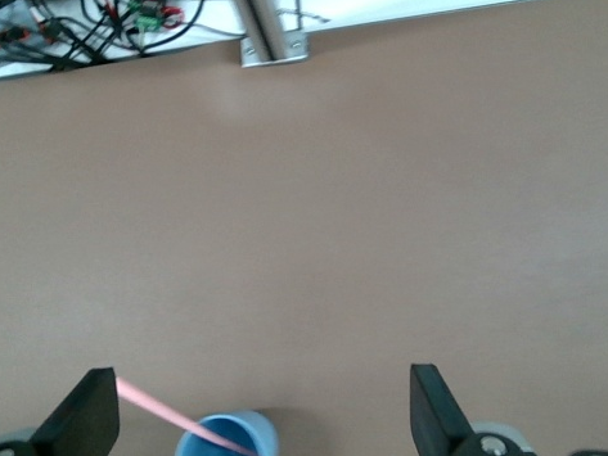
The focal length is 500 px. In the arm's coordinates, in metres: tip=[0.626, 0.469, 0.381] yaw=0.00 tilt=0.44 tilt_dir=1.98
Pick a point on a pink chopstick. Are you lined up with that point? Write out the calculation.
Pink chopstick: pixel (127, 391)
Spot straight below the gripper: (352, 349)
Gap right in the picture ≈ -0.169 m
Gap up in the picture ≈ -0.028 m
Picture right, in the arm's axes = (cos(yaw), sin(yaw)) = (cos(0.00), sin(0.00)) = (1.000, 0.000)
Picture up, in the arm's axes = (-sin(yaw), cos(yaw)) = (0.000, 1.000)
Move = gap right × picture right + gap up × picture up = -0.169 × (1.000, 0.000) + (-0.028) × (0.000, 1.000) = (-0.169, -0.028) m
New position = tip + move = (0.626, 0.469) + (-0.169, -0.028) = (0.457, 0.441) m
Distance to move = √((-0.169)² + (-0.028)²) = 0.171 m
Lined up (within 0.02 m)? 0.171 ≥ 0.02, so no
